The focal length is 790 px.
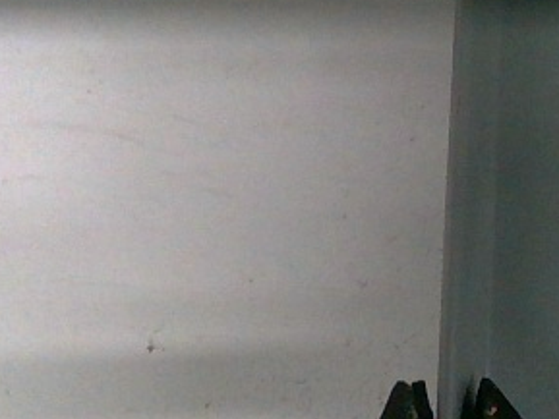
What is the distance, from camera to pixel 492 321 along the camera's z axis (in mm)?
125

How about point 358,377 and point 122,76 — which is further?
point 122,76

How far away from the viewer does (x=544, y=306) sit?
0.375 ft

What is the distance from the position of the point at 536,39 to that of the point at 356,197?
6.3 centimetres

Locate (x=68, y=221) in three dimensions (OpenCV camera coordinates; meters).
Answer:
(-0.048, 0.003, 0.187)

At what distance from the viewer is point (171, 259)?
18.3cm

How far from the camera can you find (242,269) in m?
0.179

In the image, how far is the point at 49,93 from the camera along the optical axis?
19.8 centimetres

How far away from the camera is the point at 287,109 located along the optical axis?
0.189 m

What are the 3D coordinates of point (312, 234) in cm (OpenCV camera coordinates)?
(0.8, 0.6, 17.6)

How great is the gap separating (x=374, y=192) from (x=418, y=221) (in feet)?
0.051

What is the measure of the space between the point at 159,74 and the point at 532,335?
0.119 metres

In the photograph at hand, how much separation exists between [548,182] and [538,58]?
1.9cm

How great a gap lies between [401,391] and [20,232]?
12.1 cm

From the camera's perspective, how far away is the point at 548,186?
0.118 metres

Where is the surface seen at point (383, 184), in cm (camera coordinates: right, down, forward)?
(2.3, -0.5, 16.9)

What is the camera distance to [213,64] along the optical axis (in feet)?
0.647

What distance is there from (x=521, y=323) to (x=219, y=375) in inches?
3.09

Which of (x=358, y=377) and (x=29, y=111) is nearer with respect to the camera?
(x=358, y=377)

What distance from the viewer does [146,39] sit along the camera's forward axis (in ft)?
0.661
